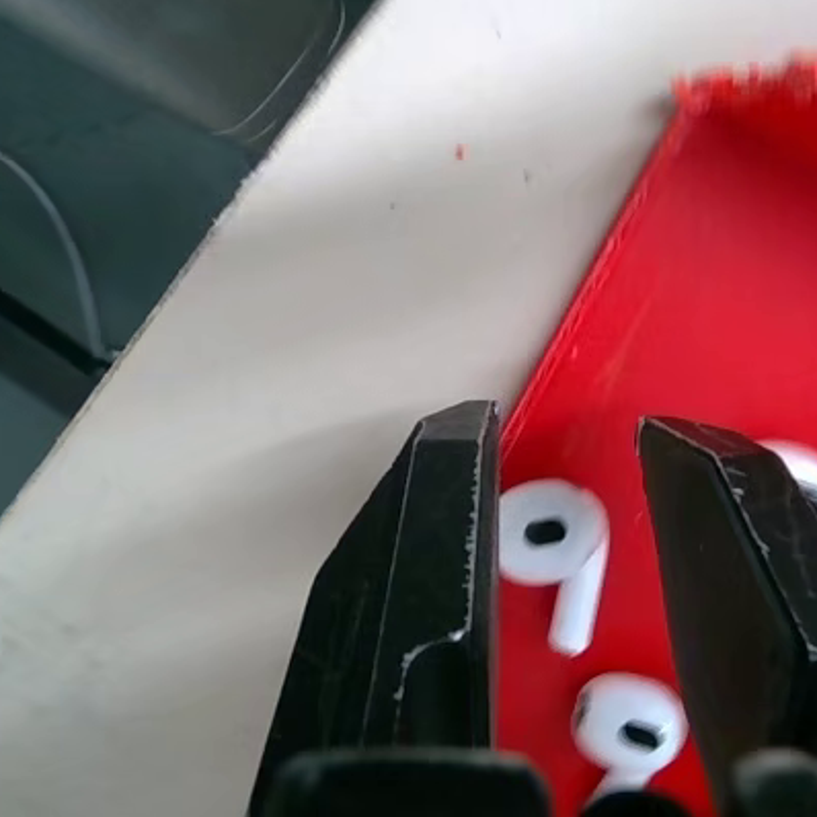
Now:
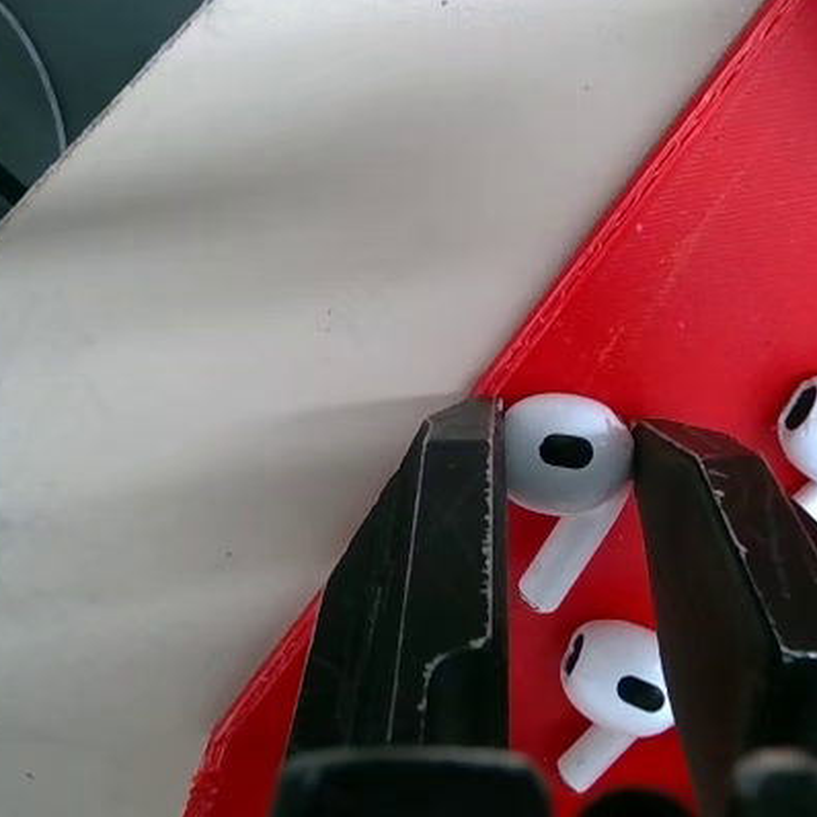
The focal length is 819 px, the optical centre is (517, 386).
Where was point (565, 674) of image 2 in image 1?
[574, 726]
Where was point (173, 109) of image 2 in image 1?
[196, 319]
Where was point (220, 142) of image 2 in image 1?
[235, 338]
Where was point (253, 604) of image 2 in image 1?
hidden
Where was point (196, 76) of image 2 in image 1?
[210, 292]
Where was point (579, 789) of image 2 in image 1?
out of view
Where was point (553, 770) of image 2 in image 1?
hidden
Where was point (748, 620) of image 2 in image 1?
on the gripper
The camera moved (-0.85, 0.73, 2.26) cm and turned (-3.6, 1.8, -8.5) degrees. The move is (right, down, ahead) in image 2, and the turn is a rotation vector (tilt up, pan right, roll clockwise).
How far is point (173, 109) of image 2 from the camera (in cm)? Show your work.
In image 1: (196, 319)
Lens distortion: small
With the camera's turn undone = (196, 319) rotated by (3.6, -1.8, 8.5) degrees = (181, 216)
Parallax in y = 216 - 109 = 107 px
Pixels from centre = 216 - 386 = -170 px
Depth = (focal length × move down - pixels from centre × move ahead) / parallax = (819 × 0.73 - (-170) × 2.26) / 107 = (597.87 - (-384.2)) / 107 = 982.07 / 107 = 9.2 cm
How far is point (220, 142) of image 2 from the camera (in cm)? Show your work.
In image 1: (235, 338)
Lens distortion: small
With the camera's turn undone = (235, 338) rotated by (3.6, -1.8, 8.5) degrees = (218, 241)
Parallax in y = 241 - 142 = 99 px
Pixels from centre = 241 - 386 = -145 px
Depth = (focal length × move down - pixels from centre × move ahead) / parallax = (819 × 0.73 - (-145) × 2.26) / 99 = (597.87 - (-327.7)) / 99 = 925.57 / 99 = 9.3 cm
